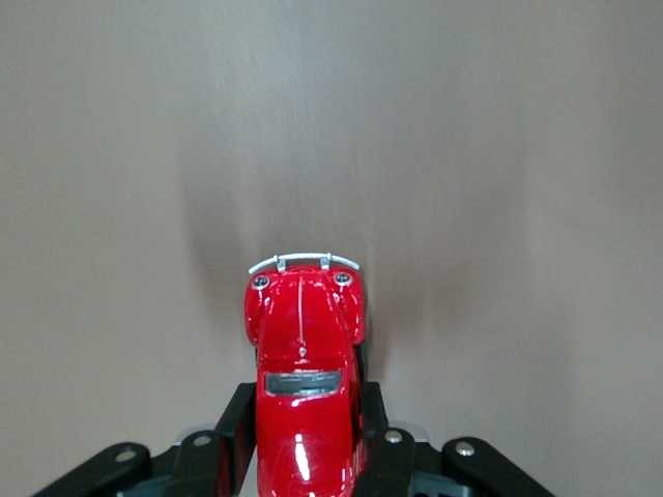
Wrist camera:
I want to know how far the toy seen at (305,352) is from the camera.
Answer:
135 mm
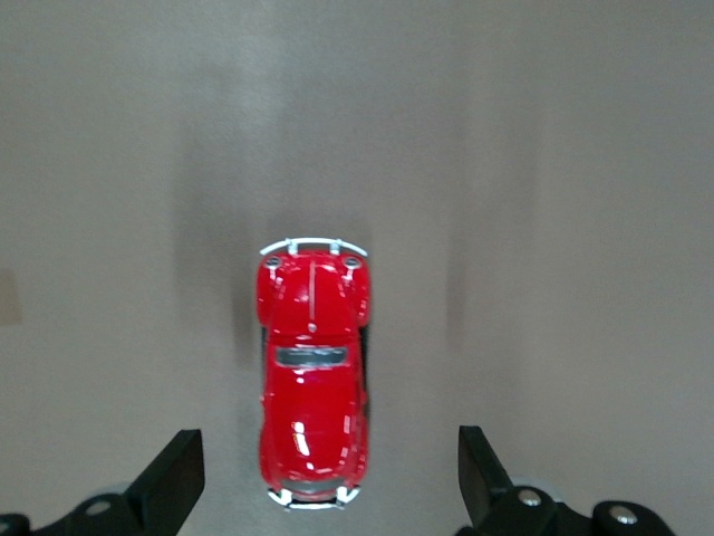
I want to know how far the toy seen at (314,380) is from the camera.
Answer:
162 mm
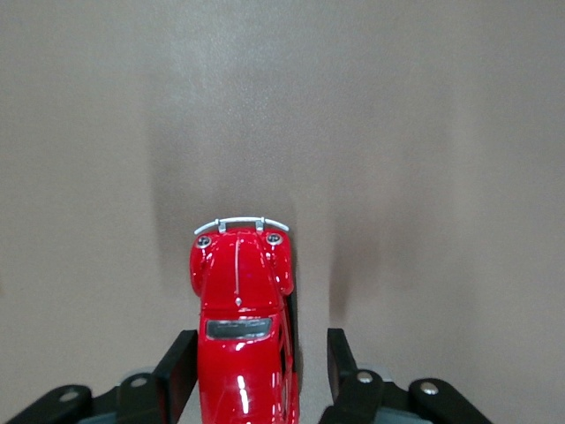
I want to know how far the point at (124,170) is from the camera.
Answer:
159 mm
